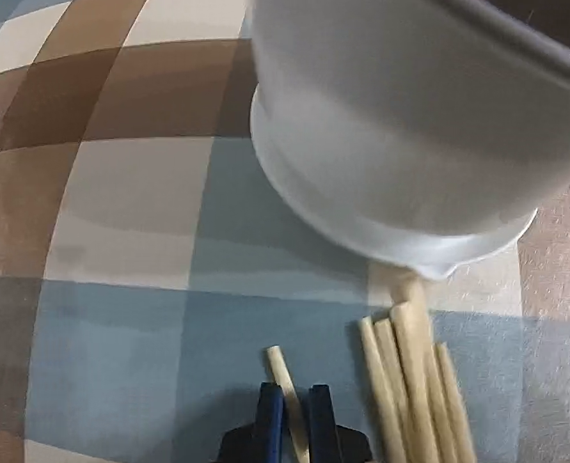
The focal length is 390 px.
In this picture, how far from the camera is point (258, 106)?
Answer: 14 cm
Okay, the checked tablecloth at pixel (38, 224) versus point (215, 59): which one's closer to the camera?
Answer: The checked tablecloth at pixel (38, 224)
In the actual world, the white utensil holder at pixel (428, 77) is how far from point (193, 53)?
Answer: 16 cm
